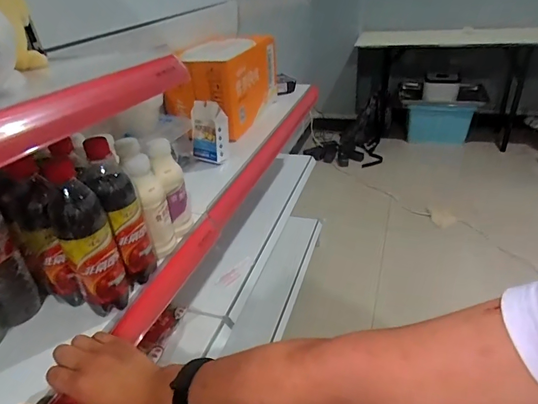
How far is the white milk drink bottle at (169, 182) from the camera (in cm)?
63.3
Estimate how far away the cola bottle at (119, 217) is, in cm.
54.5
